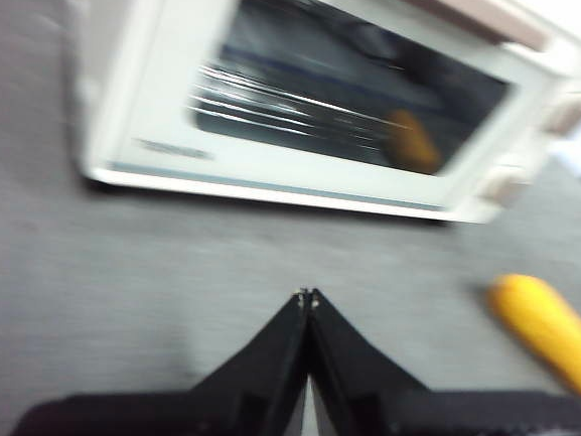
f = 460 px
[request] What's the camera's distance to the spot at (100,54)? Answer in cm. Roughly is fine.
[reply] 25 cm
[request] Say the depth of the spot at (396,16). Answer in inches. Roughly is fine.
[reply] 9 in
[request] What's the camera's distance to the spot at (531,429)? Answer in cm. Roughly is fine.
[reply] 5 cm
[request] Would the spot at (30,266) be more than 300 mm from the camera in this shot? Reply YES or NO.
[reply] NO
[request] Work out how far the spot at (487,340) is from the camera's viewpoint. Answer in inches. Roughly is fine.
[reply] 14 in
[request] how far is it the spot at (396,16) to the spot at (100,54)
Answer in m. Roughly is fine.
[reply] 0.16 m
